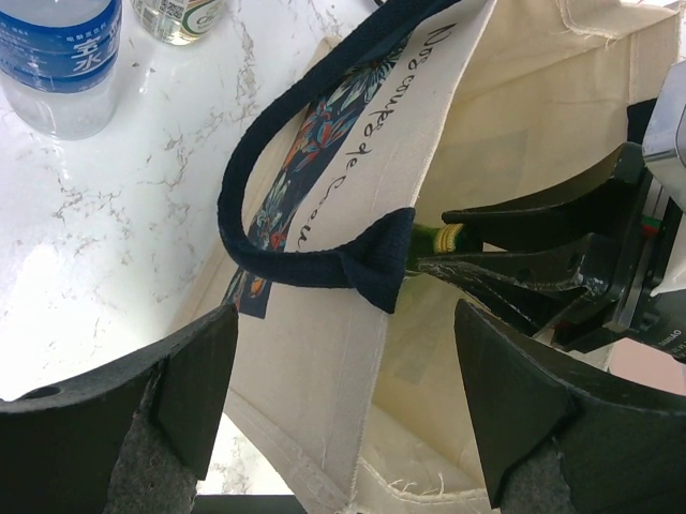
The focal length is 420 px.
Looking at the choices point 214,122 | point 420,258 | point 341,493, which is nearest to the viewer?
point 341,493

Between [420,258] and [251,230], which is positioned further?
[251,230]

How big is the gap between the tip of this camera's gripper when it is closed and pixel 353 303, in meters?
0.004

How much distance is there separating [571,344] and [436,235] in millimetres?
102

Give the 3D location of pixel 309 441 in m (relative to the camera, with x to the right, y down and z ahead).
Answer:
(-0.014, 0.066, 0.152)

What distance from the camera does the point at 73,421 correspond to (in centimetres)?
6.0

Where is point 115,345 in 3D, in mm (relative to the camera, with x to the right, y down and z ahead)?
(-180, 67, 320)

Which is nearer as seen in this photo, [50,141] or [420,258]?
[420,258]

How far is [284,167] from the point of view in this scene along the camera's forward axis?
329 mm

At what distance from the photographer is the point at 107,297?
0.318 m

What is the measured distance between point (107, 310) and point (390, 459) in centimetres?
24.2

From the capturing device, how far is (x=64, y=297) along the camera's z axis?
0.997 feet

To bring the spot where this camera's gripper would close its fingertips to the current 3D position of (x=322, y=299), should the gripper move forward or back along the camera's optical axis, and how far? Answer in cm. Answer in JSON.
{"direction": "forward", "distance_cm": 2.1}

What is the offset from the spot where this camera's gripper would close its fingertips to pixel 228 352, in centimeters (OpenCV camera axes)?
(-3.7, 1.2, -1.3)

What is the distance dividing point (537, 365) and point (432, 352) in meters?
0.203

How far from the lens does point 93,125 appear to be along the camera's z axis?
0.303 meters

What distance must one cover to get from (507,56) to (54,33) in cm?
27.5

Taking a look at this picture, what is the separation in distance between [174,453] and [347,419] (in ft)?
0.190

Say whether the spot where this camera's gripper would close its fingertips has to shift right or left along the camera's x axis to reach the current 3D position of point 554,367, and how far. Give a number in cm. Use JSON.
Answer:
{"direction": "right", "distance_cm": 4.4}

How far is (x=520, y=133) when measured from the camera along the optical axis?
0.338 metres

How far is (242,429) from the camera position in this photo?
19.4cm

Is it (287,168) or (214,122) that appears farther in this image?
(214,122)

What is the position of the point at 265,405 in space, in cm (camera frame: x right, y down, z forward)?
(-3.9, 6.8, 19.3)

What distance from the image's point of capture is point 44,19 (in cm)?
16.9

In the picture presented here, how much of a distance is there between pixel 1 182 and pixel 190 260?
5.35 inches

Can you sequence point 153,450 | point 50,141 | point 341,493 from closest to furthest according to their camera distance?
point 153,450 → point 341,493 → point 50,141

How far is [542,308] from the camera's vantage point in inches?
8.71
